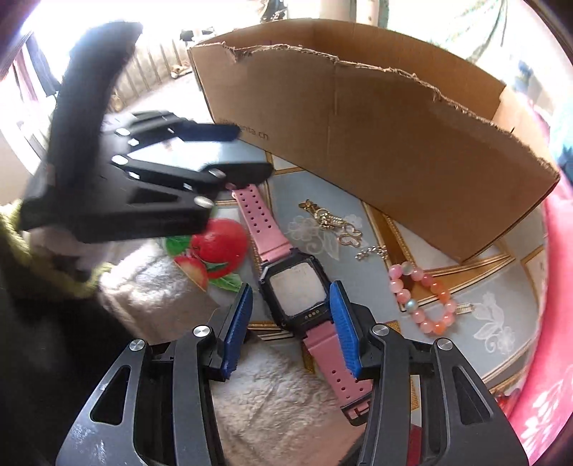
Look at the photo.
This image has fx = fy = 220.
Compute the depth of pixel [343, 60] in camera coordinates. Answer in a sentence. That's 0.259 m.
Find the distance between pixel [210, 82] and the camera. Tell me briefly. Estimated at 0.180 m.
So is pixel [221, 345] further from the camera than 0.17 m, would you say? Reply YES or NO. NO
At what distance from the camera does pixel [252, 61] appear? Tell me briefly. Depth: 0.131 m.
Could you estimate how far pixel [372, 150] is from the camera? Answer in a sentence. I'd estimate 0.139 m.
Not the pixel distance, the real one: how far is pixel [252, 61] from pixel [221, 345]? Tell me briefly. About 0.187 m, straight-line.
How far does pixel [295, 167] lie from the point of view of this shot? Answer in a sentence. I'd say 0.217 m.
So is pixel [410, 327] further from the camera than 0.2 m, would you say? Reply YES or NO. NO
